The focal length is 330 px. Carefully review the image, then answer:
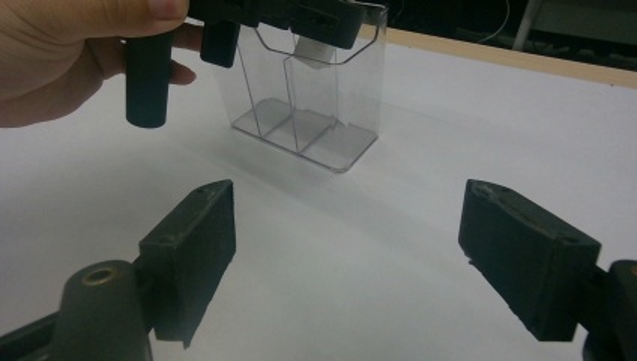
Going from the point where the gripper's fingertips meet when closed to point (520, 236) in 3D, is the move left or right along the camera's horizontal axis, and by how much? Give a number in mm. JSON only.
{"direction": "right", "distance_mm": 37}

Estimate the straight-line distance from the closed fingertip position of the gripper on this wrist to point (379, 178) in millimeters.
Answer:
136

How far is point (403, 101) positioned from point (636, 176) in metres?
0.18

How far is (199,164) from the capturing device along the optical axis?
273 mm

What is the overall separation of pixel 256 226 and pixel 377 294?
0.09 meters

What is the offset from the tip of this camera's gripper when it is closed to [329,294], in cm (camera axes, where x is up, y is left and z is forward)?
(-5.6, 0.2, 6.7)

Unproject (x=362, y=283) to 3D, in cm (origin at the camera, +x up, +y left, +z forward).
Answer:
(-5.8, -2.5, 18.2)

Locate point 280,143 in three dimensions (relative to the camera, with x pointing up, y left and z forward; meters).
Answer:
(0.030, 0.031, 0.272)

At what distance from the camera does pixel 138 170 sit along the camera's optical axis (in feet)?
0.90

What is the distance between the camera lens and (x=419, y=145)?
268mm

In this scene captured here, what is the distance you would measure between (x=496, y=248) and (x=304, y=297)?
120 millimetres

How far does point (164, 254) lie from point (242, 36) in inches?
7.61

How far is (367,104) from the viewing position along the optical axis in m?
0.24

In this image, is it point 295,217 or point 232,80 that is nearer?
point 295,217

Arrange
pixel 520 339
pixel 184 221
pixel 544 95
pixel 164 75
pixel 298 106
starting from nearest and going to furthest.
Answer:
1. pixel 184 221
2. pixel 520 339
3. pixel 164 75
4. pixel 298 106
5. pixel 544 95

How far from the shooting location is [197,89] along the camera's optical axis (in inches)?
14.76

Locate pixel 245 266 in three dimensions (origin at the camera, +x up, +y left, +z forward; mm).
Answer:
(-52, 43, 196)

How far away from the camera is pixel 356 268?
19.0 centimetres

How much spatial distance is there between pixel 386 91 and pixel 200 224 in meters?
0.30

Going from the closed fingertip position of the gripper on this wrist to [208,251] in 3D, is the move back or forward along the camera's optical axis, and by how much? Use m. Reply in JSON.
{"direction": "back", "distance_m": 0.035}

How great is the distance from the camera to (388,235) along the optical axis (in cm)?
20.5

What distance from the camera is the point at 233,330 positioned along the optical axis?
6.65 inches

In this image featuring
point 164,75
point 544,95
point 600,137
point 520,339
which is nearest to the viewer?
point 520,339

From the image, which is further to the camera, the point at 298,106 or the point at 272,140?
the point at 272,140

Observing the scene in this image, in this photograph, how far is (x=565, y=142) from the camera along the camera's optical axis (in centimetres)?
25.6

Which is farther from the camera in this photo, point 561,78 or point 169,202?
point 561,78

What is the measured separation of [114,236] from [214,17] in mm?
161
